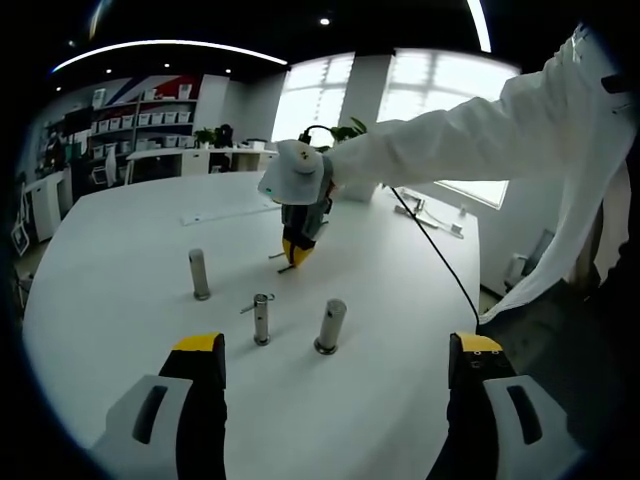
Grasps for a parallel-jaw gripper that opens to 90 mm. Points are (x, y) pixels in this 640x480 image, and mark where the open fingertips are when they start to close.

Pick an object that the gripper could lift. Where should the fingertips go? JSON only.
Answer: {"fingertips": [[308, 309], [355, 343]]}

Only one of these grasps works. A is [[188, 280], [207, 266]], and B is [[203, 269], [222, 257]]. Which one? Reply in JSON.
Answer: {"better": "A", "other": "finger_hits_object"}

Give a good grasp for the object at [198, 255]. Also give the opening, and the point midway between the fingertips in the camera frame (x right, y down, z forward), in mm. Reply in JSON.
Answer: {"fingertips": [[184, 275], [213, 271]], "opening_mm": 41, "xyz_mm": [-167, 37, 223]}

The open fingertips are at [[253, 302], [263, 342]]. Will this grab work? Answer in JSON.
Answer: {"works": true}

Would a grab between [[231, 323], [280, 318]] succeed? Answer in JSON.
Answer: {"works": true}

